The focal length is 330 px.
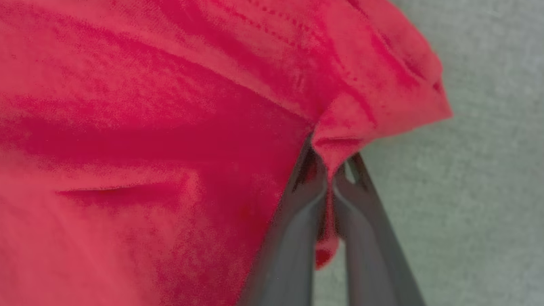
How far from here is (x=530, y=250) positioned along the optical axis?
12.0 cm

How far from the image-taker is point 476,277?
0.411 feet

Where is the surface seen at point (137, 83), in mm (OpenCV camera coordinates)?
(-41, -21, 106)

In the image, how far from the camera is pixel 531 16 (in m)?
0.091

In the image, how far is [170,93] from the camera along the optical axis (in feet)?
0.343

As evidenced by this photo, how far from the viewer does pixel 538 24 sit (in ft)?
0.301

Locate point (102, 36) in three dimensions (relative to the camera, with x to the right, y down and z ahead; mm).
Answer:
(-50, -35, 104)

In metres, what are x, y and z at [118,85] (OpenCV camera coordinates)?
(-0.047, -0.021, 0.107)

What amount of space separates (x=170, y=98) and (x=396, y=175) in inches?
3.06

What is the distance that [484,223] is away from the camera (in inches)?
4.59

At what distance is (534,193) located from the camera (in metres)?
0.112

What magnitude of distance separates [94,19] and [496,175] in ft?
0.467

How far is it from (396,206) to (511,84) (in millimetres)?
58

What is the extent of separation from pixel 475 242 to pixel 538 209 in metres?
0.027

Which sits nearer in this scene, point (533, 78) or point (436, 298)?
point (533, 78)

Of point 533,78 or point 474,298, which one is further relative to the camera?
point 474,298

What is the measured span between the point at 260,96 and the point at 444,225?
82 millimetres

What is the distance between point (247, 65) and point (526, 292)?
146 mm

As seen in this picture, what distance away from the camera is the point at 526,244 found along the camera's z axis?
0.392ft

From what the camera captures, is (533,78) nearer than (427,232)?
Yes

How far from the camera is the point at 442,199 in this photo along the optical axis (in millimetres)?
113
